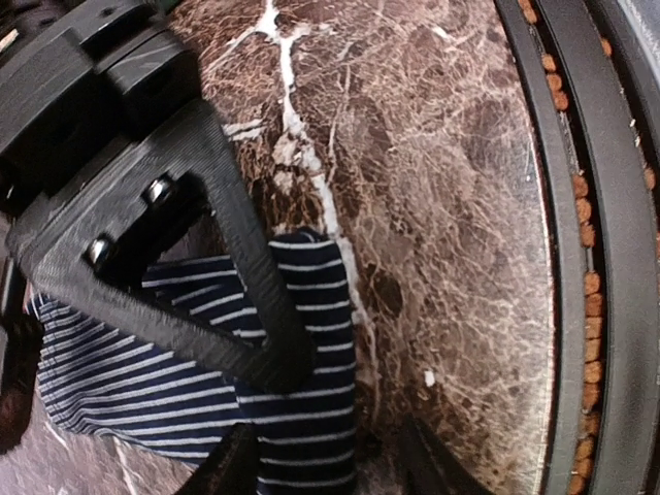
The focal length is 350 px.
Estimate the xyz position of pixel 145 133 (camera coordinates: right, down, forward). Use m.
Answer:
(-0.045, -0.030, 0.080)

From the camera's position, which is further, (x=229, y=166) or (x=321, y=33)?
(x=321, y=33)

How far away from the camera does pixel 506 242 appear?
0.104 m

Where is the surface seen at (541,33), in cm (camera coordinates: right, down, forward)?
(8.8, -8.6, 10.4)

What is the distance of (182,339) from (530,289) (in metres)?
0.103

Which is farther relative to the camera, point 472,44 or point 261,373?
point 472,44

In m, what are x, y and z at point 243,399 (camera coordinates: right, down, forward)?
(-0.025, 0.049, 0.107)

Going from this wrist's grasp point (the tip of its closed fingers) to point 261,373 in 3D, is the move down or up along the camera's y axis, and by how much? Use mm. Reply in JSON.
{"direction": "up", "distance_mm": 21}

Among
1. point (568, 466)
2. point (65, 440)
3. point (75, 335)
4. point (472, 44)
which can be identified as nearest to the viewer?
point (568, 466)

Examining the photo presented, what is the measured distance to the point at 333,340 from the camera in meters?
0.112

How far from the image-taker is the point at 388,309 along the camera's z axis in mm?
117

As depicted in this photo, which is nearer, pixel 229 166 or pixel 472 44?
pixel 229 166

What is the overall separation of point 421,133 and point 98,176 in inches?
4.14

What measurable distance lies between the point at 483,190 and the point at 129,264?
11.4cm

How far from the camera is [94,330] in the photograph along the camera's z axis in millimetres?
169

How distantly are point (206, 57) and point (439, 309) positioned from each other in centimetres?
18.0

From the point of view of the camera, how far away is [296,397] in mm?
101

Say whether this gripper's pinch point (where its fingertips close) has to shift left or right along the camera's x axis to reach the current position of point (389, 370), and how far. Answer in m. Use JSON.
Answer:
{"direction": "right", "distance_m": 0.020}

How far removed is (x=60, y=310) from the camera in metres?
0.181

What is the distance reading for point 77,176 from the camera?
0.075m

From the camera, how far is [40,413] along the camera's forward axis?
217mm

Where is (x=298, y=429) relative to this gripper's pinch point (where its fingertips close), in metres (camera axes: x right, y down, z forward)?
(-0.009, 0.002, 0.007)

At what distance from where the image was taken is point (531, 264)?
9.9 cm

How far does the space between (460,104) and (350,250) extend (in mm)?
68

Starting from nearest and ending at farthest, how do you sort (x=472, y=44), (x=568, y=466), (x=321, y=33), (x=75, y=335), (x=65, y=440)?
(x=568, y=466) < (x=472, y=44) < (x=321, y=33) < (x=75, y=335) < (x=65, y=440)

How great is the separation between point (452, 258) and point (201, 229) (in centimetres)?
10.8

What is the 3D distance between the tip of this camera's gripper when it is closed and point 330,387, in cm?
1.6
